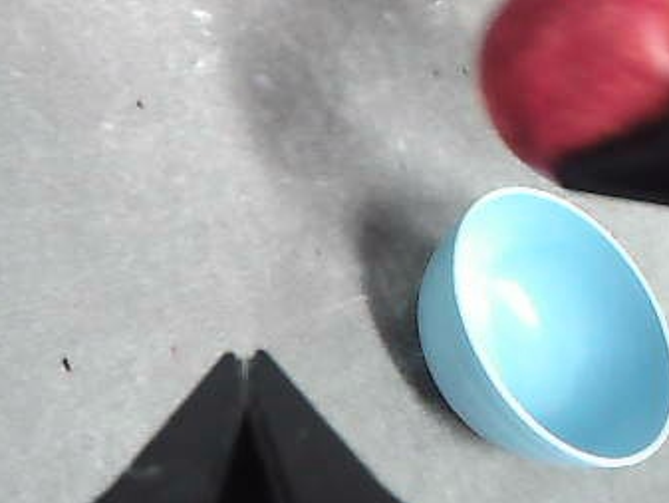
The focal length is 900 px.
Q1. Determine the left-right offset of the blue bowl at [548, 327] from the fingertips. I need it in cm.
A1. Right 14.3 centimetres

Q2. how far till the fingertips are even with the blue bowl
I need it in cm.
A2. 27.1 centimetres

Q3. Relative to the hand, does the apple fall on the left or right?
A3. Right

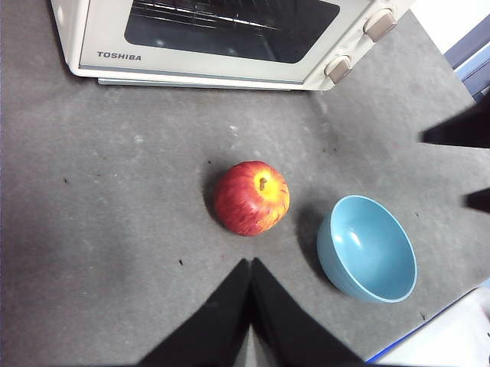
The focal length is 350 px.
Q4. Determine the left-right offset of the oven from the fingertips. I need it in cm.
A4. Left 3.6 centimetres

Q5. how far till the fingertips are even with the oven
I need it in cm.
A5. 27.9 centimetres

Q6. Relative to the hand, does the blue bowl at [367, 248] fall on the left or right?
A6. Right

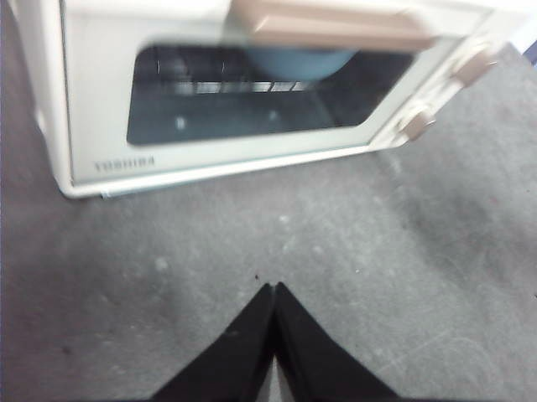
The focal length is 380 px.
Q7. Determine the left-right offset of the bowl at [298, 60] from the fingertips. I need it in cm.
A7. Right 1.6 centimetres

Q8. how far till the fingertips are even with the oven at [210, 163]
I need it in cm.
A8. 20.6 centimetres

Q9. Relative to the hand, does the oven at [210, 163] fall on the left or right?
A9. Left

